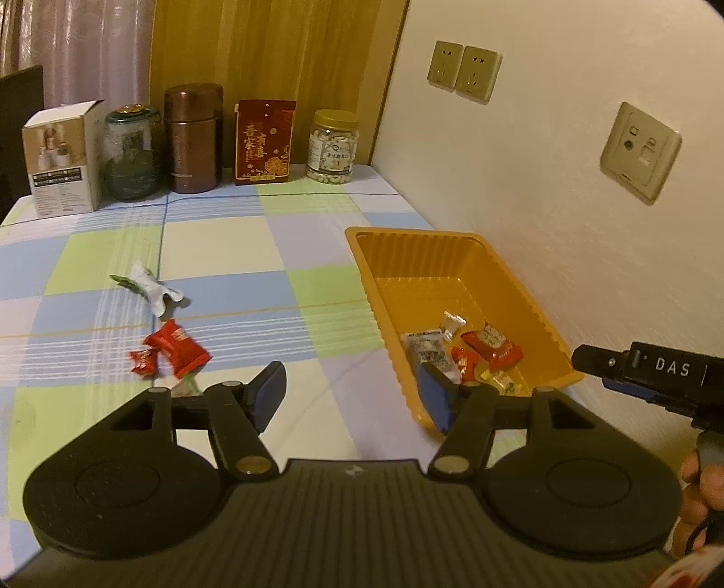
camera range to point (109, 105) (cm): 99.4
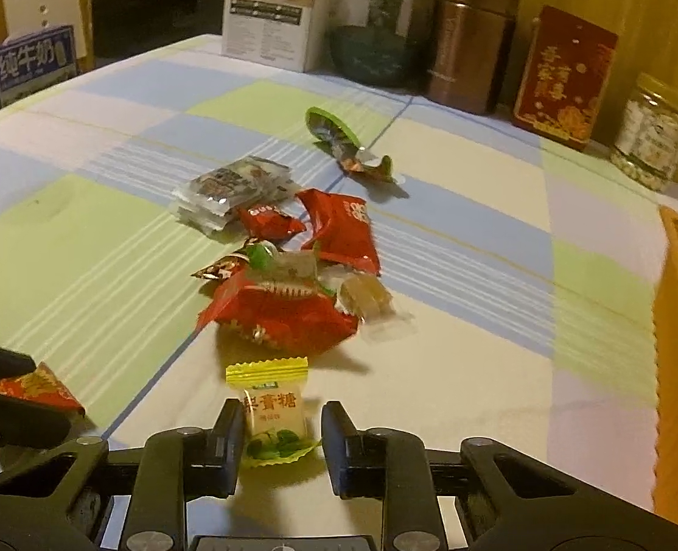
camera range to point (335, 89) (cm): 52.5
